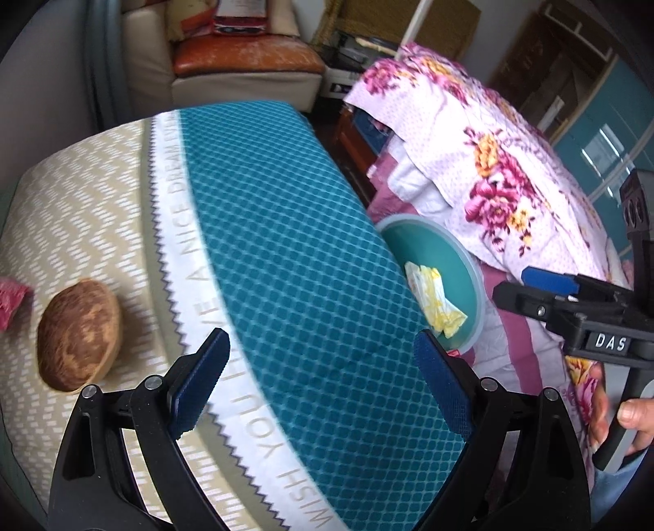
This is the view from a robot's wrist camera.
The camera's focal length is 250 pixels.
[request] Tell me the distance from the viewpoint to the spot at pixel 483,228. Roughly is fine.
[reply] 43 centimetres from the camera.
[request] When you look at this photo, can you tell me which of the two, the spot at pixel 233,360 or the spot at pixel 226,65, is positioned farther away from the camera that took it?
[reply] That would be the spot at pixel 226,65.
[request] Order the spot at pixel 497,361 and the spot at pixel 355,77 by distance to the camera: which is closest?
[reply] The spot at pixel 497,361, it seems.
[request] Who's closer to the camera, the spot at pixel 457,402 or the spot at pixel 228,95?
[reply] Going with the spot at pixel 457,402.
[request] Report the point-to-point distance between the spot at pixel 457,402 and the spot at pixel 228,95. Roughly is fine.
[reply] About 113 centimetres apart.
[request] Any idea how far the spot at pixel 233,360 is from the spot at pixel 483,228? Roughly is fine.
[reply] They're about 50 centimetres apart.
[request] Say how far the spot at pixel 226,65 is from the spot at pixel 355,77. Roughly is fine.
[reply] Around 81 centimetres.
